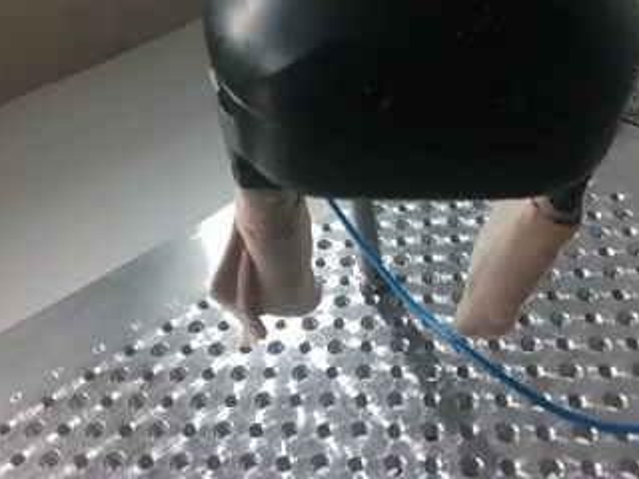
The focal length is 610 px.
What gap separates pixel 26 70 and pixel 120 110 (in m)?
0.508

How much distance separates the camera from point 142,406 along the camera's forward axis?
268 millimetres

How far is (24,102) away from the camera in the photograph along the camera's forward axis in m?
2.279

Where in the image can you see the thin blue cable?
(458, 340)

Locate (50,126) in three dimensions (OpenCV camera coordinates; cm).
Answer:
(-88.5, -37.2, 209.3)

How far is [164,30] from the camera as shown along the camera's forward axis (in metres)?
2.544

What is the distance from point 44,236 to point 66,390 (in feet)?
4.794

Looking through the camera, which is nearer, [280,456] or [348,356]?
[280,456]

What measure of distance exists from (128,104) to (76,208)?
22.26 inches

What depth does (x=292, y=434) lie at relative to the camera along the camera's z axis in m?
0.244

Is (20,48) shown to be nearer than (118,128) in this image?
No

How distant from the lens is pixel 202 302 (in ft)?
1.022

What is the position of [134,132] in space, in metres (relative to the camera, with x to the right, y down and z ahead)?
(-0.576, -0.334, 1.962)

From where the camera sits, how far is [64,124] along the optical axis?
6.842ft

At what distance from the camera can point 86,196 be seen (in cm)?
173.0

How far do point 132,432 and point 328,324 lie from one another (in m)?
0.096

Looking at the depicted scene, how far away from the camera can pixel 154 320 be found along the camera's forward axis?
1.009ft

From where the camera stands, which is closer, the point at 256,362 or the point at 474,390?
the point at 474,390
